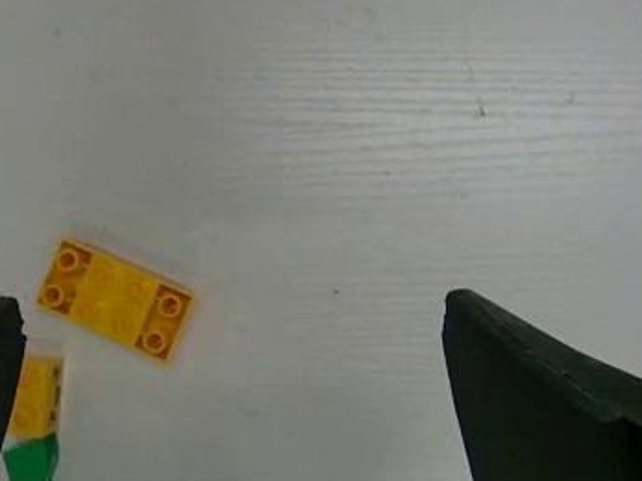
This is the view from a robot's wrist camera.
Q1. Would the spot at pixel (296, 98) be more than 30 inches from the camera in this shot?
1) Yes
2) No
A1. 2

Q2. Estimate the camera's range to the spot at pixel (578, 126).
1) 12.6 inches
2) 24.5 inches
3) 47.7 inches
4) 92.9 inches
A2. 1

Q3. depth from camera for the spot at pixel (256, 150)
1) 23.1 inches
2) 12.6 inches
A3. 2

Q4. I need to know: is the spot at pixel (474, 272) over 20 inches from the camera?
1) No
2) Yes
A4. 1

